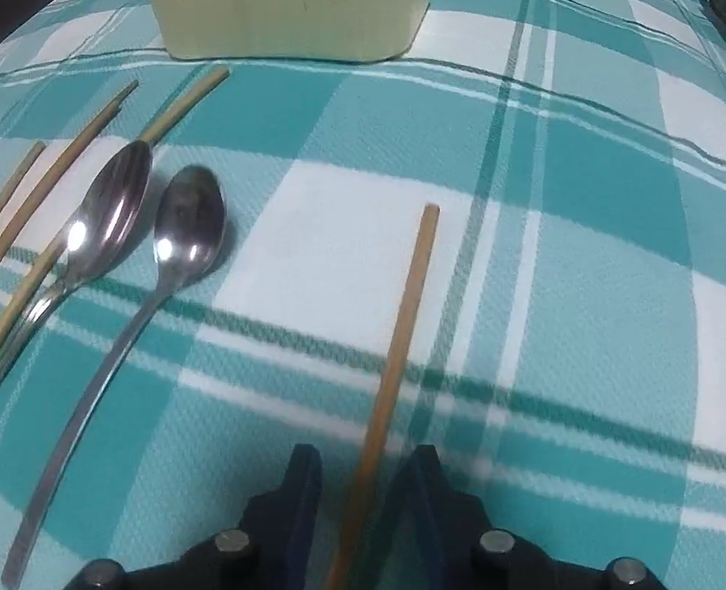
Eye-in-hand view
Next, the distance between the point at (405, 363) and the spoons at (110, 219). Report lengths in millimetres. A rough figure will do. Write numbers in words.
One hundred six millimetres

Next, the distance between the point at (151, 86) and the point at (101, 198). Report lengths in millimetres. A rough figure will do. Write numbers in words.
One hundred three millimetres

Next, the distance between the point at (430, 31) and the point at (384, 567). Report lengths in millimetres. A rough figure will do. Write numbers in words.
Two hundred thirty-nine millimetres

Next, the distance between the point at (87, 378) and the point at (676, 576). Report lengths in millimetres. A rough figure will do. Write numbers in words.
One hundred eighty-nine millimetres

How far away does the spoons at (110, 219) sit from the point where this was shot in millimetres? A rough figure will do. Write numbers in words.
One hundred twenty-eight millimetres

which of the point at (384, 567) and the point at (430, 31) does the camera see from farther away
The point at (430, 31)

